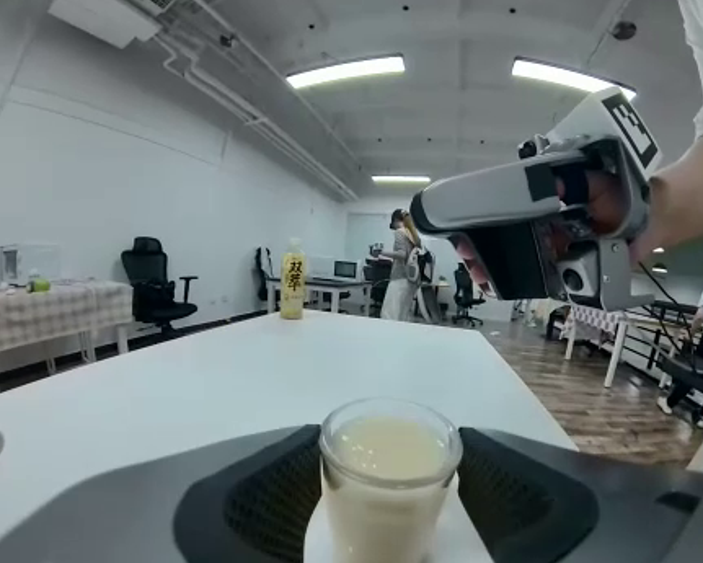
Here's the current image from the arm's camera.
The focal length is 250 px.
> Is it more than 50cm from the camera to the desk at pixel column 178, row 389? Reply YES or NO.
NO
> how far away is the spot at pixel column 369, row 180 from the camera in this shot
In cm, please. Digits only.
600.4
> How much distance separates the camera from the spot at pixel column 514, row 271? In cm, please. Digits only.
16.4
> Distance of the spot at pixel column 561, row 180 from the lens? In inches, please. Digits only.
4.4
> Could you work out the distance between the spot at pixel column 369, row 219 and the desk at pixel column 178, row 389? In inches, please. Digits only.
236.6
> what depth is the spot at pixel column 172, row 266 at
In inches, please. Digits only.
103.7
